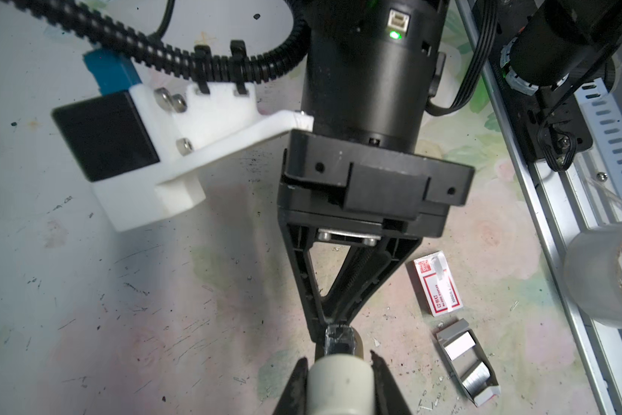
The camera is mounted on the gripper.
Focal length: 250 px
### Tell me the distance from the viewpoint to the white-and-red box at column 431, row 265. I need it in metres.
approx. 0.239 metres

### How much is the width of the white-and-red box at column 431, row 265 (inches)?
approx. 1.2 inches

